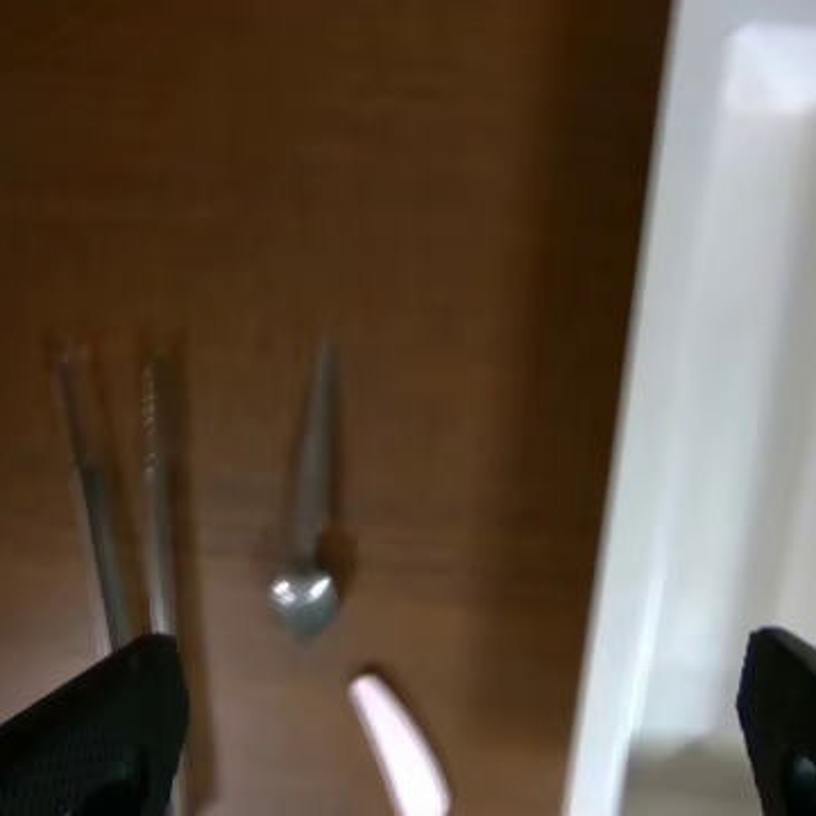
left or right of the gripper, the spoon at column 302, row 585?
Left.

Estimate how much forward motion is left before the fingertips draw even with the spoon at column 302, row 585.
7.0 inches.

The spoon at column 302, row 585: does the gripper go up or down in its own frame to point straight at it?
Down.

